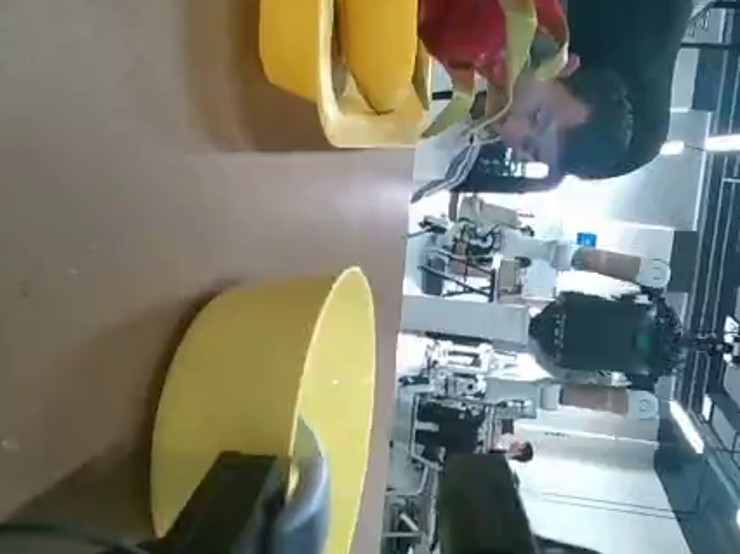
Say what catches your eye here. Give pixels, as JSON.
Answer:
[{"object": "spoon handle", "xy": [303, 509]}]

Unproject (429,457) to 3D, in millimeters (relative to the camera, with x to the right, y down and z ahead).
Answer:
(484, 1447, 5392)

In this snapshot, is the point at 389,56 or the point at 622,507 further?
the point at 622,507

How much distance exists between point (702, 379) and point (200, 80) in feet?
22.476

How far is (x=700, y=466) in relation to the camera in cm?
596.1

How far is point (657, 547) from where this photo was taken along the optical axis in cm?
593.3

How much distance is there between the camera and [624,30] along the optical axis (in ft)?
3.644

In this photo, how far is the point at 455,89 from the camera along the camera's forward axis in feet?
1.175

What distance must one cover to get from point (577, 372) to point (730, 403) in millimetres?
4794

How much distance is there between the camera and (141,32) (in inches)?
6.92

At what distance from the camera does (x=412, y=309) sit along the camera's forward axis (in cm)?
236.1

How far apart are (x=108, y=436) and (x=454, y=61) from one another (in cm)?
26.0

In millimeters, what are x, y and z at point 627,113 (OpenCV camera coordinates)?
(462, -293, 1173)

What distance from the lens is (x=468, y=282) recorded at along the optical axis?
17.673ft

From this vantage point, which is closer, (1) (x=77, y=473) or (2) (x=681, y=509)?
(1) (x=77, y=473)

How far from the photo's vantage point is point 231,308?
0.700ft

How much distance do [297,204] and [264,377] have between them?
14.1 centimetres
